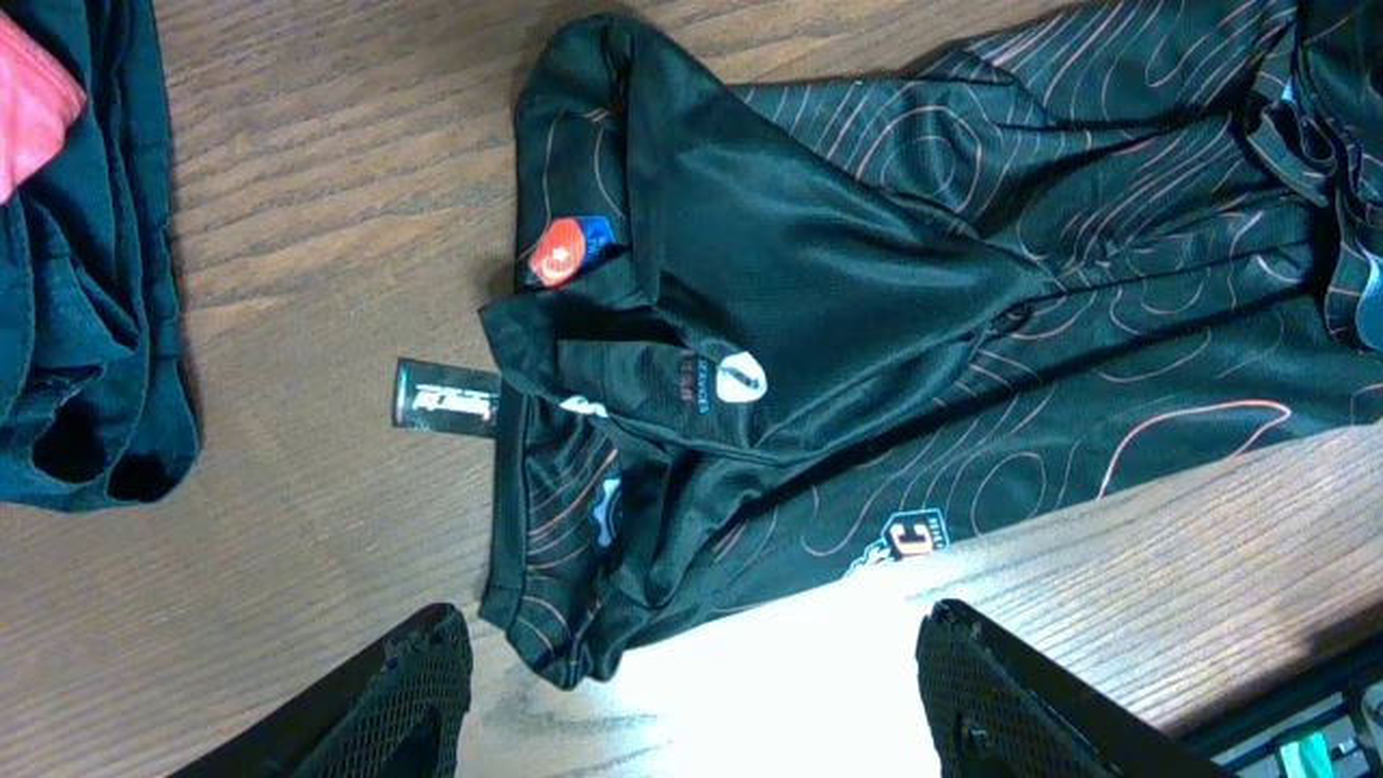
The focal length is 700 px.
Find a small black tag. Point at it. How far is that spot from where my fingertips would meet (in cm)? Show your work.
Where the fingertips would meet: at (690, 638), depth ≈ 9.5 cm
Small black tag: at (444, 396), depth ≈ 31.4 cm
Forward = object depth − fingertip depth = 31.4 − 9.5 = 21.9 cm
Right of the fingertips ≈ -11.3 cm
Down from the fingertips ≈ -3.1 cm
Total distance = √(forward² + right² + down²) = √(21.9² + (-11.3)² + (-3.1)²) = 24.8 cm
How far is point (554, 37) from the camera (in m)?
0.298
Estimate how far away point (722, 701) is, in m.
0.339
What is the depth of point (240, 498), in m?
0.311
